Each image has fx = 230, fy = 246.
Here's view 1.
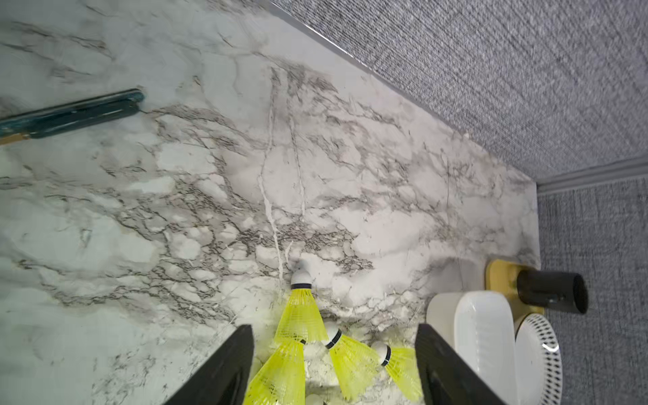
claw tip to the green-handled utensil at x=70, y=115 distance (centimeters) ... 30
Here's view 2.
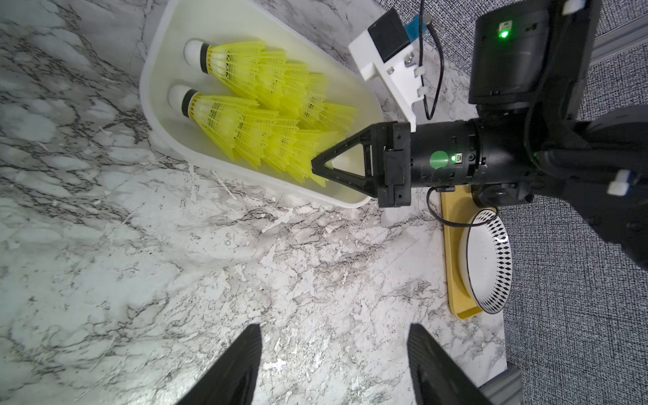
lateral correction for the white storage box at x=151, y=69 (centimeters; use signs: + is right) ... -14
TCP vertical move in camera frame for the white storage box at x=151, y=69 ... up
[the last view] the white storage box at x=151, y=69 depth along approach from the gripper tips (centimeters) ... 14
